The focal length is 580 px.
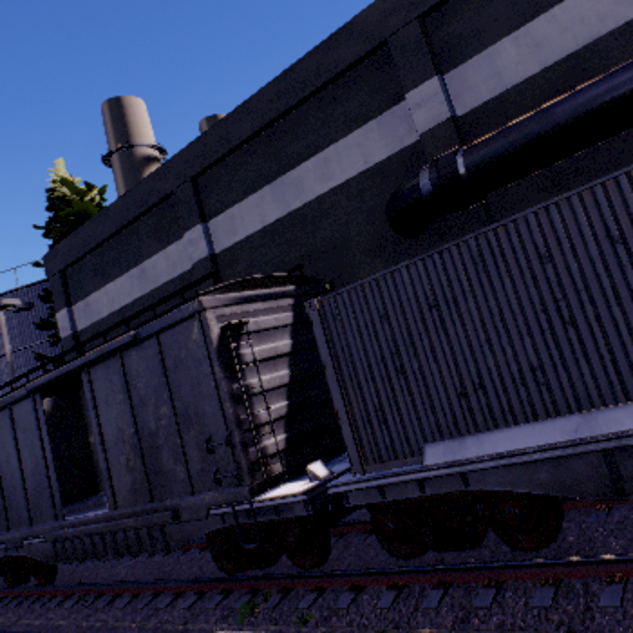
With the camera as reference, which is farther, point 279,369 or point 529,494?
point 279,369

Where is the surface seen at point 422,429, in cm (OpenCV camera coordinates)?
(147, 148, 792)

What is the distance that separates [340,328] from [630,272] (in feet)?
13.8

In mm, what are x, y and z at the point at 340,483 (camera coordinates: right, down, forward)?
(424, 2347, 8750)

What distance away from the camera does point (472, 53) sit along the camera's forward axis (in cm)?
1148

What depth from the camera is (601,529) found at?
7590 mm

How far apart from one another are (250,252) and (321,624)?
1074 centimetres

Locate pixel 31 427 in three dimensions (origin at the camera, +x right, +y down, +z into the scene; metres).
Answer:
(-6.45, 2.44, 15.23)

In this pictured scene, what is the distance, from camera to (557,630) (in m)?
5.96

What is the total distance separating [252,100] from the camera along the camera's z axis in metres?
16.0

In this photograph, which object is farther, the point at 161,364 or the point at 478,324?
the point at 161,364

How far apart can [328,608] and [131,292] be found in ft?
50.2

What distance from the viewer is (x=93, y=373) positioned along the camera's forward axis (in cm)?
1304

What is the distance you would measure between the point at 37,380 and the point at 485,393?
431 inches

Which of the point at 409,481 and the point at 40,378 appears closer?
the point at 409,481

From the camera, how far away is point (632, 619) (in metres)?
5.56

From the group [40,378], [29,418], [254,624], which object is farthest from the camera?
[29,418]

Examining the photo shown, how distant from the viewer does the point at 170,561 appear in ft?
49.7

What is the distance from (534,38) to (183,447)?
33.5ft

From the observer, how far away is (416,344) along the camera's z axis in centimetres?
781

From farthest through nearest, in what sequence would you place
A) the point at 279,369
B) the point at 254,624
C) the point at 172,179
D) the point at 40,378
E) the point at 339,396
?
the point at 172,179
the point at 40,378
the point at 279,369
the point at 254,624
the point at 339,396

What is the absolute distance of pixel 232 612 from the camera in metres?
10.2

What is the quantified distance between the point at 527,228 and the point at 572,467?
277cm
